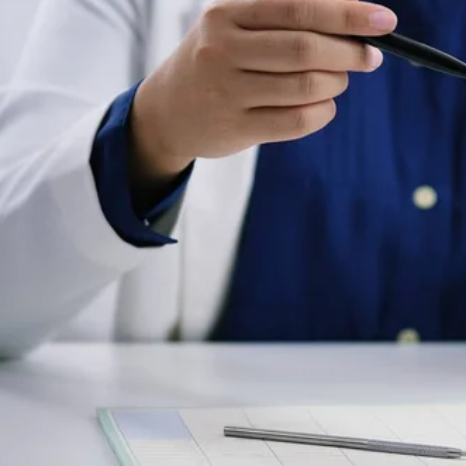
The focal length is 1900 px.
**How wide is the shirt cuff seen at (118, 179), so I know how far to open the claw? A rough figure will do. Reply in plain English.**
I'd say 54 mm.

**how far the shirt cuff seen at (118, 179) from the black pen seen at (389, 42)
A rough figure will do. Reply in plain English.**
I'd say 196 mm.

